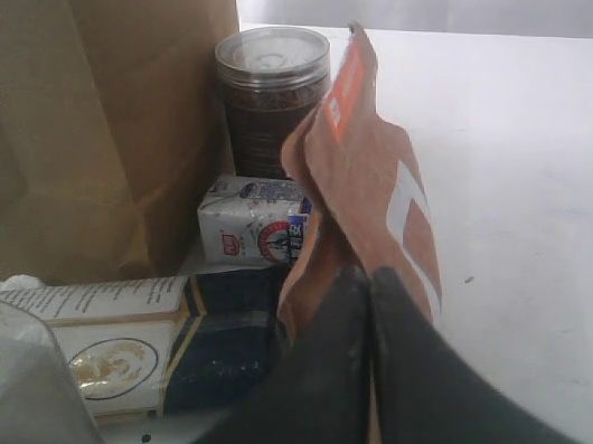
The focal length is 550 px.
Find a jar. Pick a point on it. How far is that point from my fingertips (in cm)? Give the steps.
Where the fingertips would meet: at (363, 320), depth ≈ 12.0 cm
Jar: at (272, 69), depth ≈ 34.5 cm
Forward = object depth − fingertip depth = 34.5 − 12.0 = 22.5 cm
Right of the fingertips ≈ -5.4 cm
Down from the fingertips ≈ -9.4 cm
Straight-line distance = √(forward² + right² + down²) = √(22.5² + (-5.4)² + (-9.4)²) = 25.0 cm
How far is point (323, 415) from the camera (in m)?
0.067
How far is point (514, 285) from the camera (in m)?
0.360
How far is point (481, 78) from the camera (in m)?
0.633
